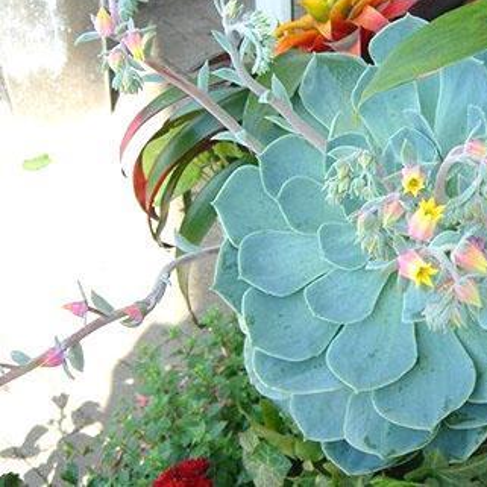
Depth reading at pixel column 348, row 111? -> Looks like 1.146 m.
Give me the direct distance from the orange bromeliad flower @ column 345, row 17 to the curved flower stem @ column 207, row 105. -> I get 0.240 m.
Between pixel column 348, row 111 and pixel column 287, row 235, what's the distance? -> It's about 0.111 m.
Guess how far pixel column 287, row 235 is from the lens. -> About 1.102 m.
